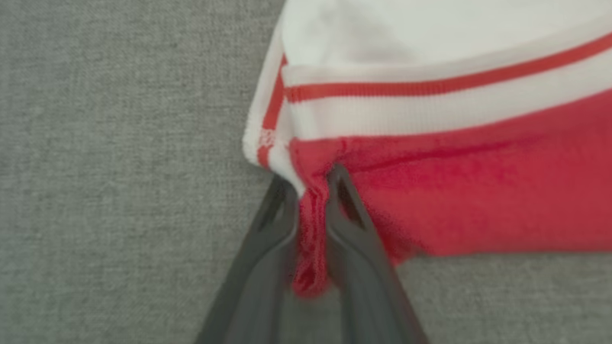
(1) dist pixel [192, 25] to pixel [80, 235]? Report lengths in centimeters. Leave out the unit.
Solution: 6.8
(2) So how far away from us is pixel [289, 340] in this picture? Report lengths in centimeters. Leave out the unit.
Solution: 9.0
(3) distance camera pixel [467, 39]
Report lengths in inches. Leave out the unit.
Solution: 3.9
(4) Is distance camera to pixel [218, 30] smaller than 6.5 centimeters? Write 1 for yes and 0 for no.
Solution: 0
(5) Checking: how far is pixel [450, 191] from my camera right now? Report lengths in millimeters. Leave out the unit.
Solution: 91
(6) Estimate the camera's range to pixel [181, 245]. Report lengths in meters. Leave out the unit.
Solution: 0.097
